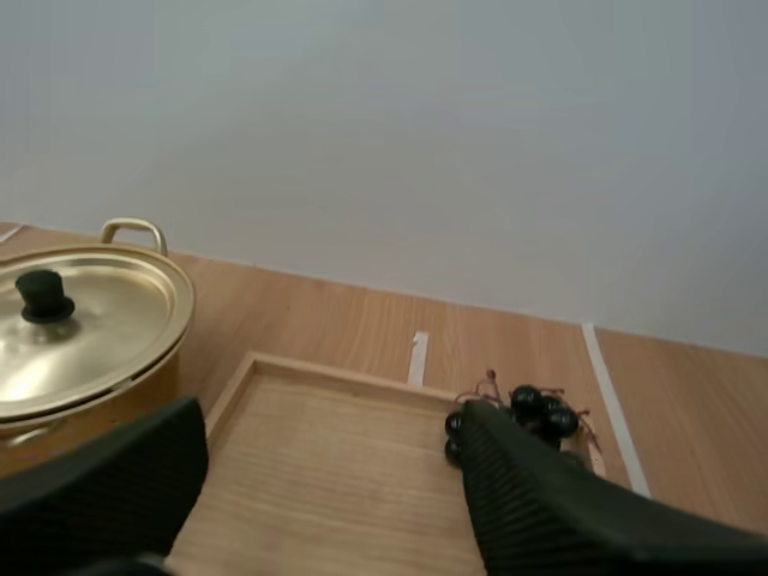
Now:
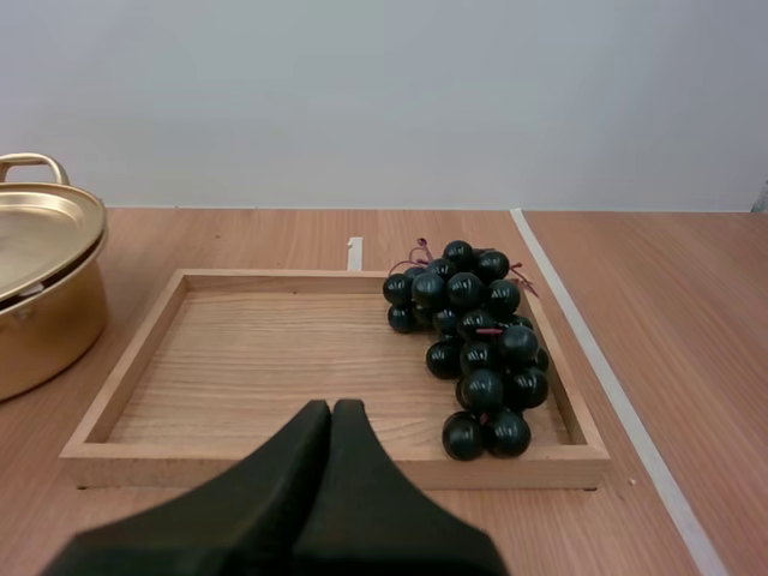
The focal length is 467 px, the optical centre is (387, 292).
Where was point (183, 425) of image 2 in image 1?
[231, 537]
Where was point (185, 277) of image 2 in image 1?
[255, 362]
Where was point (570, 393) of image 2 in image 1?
out of view
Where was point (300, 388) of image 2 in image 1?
[348, 515]
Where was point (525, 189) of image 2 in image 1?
[601, 307]
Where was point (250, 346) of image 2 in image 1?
[305, 452]
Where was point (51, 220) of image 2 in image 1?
[145, 294]
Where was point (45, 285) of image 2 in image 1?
[133, 378]
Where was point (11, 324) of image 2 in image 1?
[96, 410]
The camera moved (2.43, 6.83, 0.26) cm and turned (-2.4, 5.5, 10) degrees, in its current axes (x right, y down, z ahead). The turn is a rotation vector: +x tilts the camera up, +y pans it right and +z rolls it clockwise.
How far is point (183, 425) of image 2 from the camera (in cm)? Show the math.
Same point in image 1: (231, 537)
Lens distortion: small
Corrected for the turn = (231, 537) rotated by (2.4, -5.5, -10) degrees = (228, 547)
Disparity in y = 547 - 425 = 122 px
Pixels from centre = 547 - 292 = 255 px
Depth = (focal length * move down - pixels from centre * move ahead) / disparity = (467 * 6.83 - 255 * 0.26) / 122 = (3189.61 - 66.3) / 122 = 3123.31 / 122 = 25.6 cm
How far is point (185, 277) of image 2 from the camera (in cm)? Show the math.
Same point in image 1: (255, 362)
Lens distortion: small
Corrected for the turn = (255, 362) rotated by (2.4, -5.5, -10) degrees = (219, 370)
Disparity in y = 370 - 277 = 93 px
Pixels from centre = 370 - 292 = 78 px
Depth = (focal length * move down - pixels from centre * move ahead) / disparity = (467 * 6.83 - 78 * 0.26) / 93 = (3189.61 - 20.28) / 93 = 3169.33 / 93 = 34.1 cm
